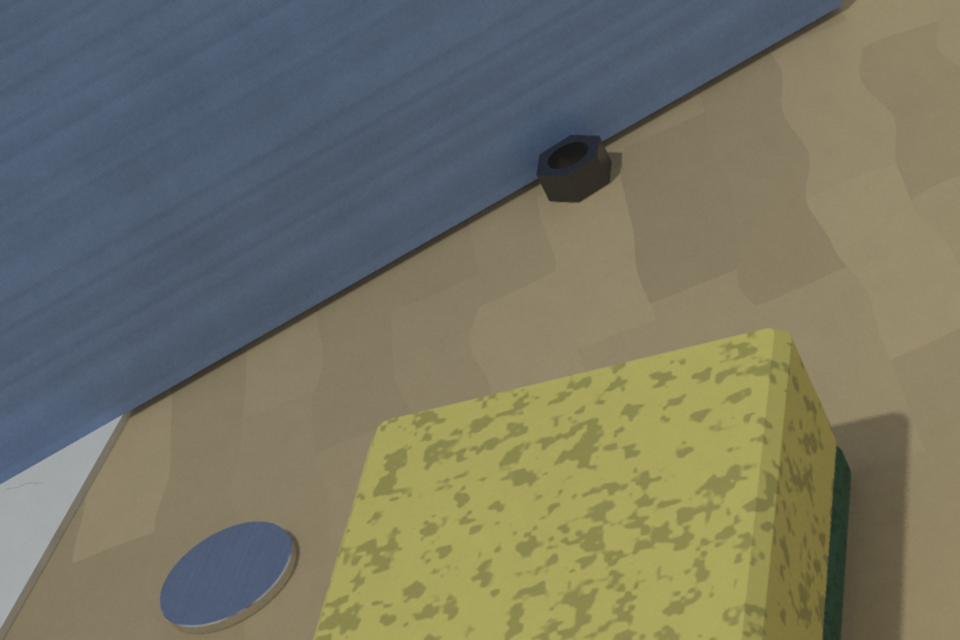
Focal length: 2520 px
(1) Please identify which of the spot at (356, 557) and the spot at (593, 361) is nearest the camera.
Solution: the spot at (356, 557)
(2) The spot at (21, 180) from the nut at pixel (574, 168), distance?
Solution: approx. 10.5cm
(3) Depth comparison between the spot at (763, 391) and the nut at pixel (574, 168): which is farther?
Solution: the nut at pixel (574, 168)
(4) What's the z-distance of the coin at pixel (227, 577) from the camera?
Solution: approx. 43.6cm
